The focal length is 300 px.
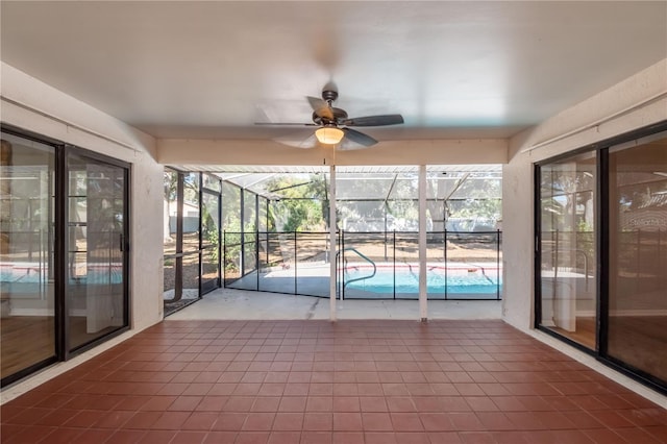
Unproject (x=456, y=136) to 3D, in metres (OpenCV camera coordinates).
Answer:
(1.65, -1.15, 4.05)

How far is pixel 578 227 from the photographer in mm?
3217

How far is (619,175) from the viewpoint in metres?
2.69

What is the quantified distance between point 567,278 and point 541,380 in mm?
1371

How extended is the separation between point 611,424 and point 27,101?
4935 mm

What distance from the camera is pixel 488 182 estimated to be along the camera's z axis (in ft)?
22.1

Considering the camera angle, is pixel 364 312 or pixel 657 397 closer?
pixel 657 397

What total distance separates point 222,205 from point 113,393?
4507 mm

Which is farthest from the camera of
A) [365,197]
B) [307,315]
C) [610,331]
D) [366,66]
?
[365,197]

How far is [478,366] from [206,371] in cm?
254

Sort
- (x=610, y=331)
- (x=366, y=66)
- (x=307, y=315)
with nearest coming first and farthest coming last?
1. (x=366, y=66)
2. (x=610, y=331)
3. (x=307, y=315)

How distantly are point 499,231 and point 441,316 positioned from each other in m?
2.40

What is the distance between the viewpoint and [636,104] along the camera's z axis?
2.37 metres

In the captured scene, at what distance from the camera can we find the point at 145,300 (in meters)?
3.95

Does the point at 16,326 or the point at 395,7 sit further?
the point at 16,326

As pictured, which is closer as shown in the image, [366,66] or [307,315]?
[366,66]

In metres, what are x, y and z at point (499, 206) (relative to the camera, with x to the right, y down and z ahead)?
(3.96, -0.36, 7.21)

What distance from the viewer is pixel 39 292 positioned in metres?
2.71

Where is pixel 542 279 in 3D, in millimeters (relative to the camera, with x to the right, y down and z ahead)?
(2543, 704, 3686)

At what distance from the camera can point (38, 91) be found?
253cm

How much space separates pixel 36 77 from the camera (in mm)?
2469

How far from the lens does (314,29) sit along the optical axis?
183cm

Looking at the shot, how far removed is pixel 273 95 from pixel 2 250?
8.39ft
